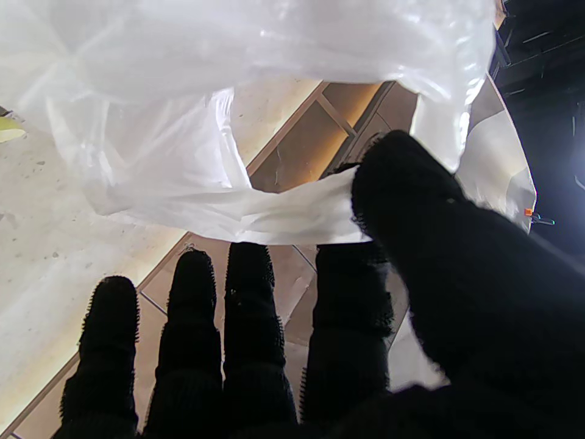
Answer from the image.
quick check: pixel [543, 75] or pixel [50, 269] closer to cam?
pixel [50, 269]
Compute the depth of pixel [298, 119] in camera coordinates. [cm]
roughly 72.0 cm
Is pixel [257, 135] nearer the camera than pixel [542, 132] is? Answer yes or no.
yes
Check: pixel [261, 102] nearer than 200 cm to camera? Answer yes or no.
yes
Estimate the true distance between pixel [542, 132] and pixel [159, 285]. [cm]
roughly 350.5 cm
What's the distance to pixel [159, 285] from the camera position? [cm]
roughly 48.4 cm
